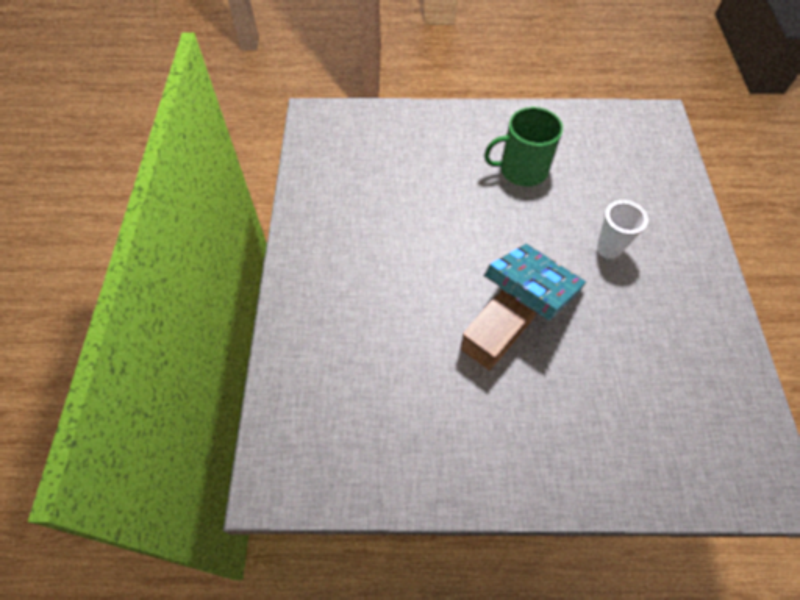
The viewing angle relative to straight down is 30 deg.
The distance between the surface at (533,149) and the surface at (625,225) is 18 centimetres.
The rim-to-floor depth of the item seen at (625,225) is 7 centimetres.
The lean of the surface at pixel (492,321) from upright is 90 deg.
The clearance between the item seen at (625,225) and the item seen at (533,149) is 13 centimetres.
